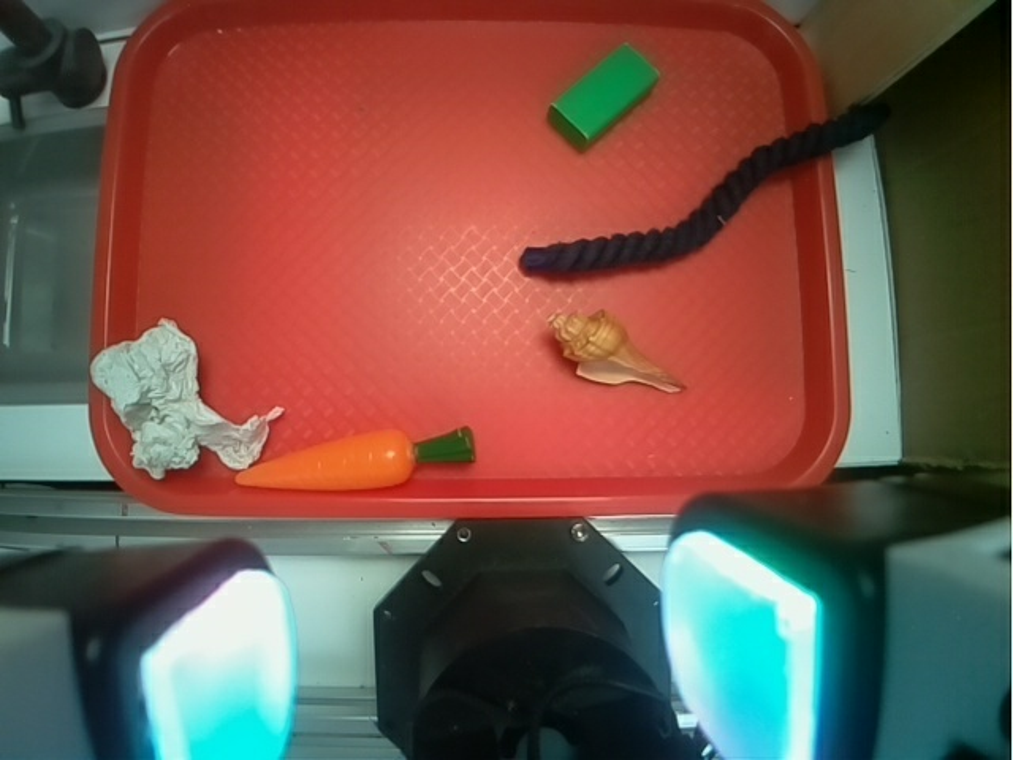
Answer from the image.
Question: To bring the green block @ (603, 95) to the tray @ (135, 317), is the motion to the right or to the left in the image?
Answer: left

Question: Going by the picture alone, is the green block @ (603, 95) up or down from the tray @ (135, 317)? One word.
Answer: up

Question: Is the gripper opening of 2 centimeters wide enough to fit around the green block @ (603, 95)? Answer yes or no.
Answer: no

